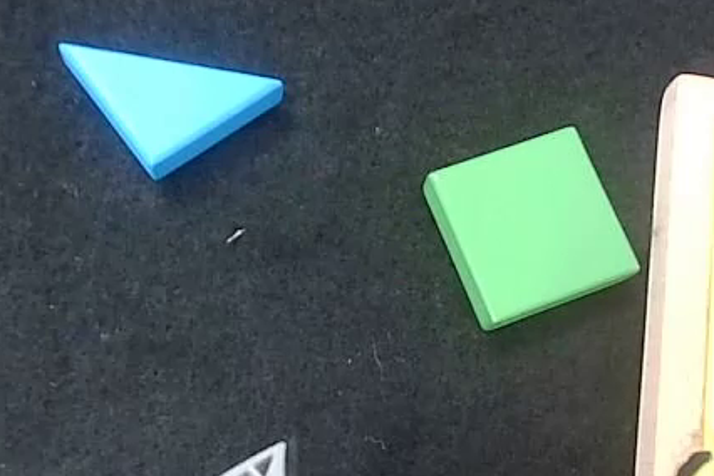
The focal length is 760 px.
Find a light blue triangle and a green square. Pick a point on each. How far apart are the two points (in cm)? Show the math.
Light blue triangle: pixel (171, 101), depth ≈ 16.2 cm
Green square: pixel (535, 225), depth ≈ 16.1 cm
Difference across the image ≈ 8.1 cm
Depth difference = 16.2 - 16.1 = 0.1 cm
Distance = sqrt(difference across the image^2 + depth difference^2) = sqrt(8.1^2 + 0.1^2) = 8.1 cm
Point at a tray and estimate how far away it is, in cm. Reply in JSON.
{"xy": [674, 339], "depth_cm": 16.1}
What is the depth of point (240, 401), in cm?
15.5
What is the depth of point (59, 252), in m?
0.159
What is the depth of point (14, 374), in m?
0.153
